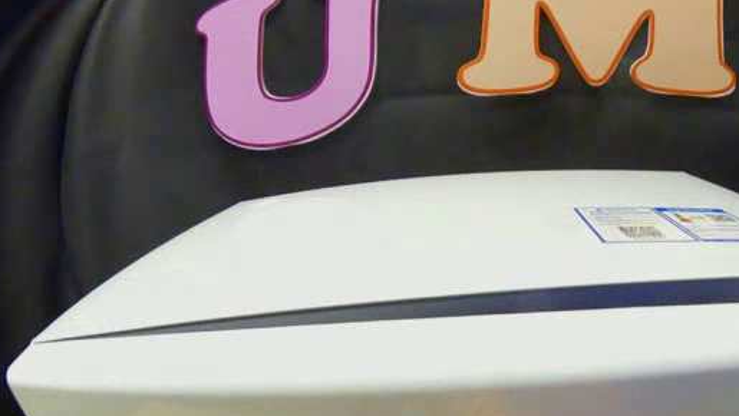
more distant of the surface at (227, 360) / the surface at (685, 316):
The surface at (227, 360)
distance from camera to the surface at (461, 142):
52.5 cm
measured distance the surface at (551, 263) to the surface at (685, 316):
5.2 cm
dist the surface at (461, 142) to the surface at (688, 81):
28.1 cm
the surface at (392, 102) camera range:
53.5 cm
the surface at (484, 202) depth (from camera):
23.6 cm
